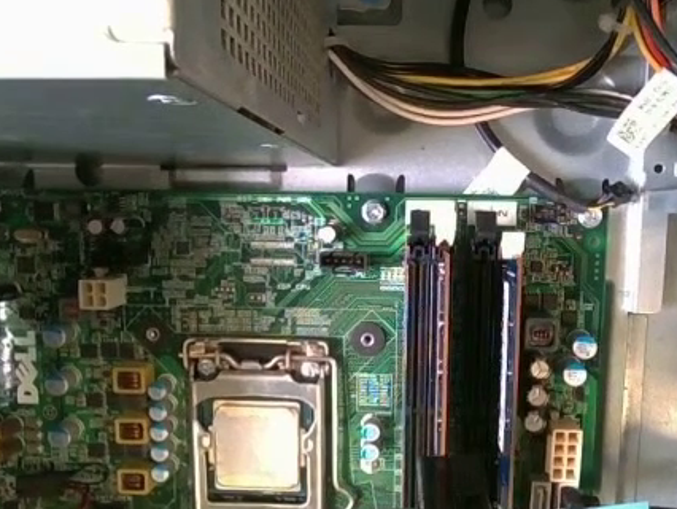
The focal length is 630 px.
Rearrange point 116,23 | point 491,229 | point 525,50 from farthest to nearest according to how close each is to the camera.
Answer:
point 525,50, point 491,229, point 116,23

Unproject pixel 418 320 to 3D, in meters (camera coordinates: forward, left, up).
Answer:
(0.207, -0.027, -0.022)

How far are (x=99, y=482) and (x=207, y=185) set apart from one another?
114mm

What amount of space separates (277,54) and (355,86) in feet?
0.251

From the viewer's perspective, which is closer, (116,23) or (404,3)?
(116,23)

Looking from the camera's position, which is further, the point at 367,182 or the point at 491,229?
the point at 367,182

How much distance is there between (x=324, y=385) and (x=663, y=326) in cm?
12.5

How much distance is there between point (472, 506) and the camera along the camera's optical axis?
0.413 feet

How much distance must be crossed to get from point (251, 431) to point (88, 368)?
2.47 inches

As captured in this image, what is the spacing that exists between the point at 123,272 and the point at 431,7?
13.9cm

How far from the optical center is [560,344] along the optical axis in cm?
20.6

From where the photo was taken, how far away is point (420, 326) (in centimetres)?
20.7

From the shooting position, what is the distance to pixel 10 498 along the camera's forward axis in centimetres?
23.6

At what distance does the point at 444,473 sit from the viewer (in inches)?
5.57

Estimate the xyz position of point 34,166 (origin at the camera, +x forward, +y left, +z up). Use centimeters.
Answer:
(23.2, 10.6, 3.1)

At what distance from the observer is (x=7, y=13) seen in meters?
0.073

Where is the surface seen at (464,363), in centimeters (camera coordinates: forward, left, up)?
(19.8, -4.1, -3.5)

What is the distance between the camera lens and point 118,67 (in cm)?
7.2

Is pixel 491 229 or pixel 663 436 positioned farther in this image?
pixel 663 436

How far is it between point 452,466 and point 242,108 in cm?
9.4

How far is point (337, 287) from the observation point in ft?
0.706

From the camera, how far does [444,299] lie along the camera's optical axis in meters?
0.196

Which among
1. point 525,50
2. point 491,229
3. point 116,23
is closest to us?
point 116,23
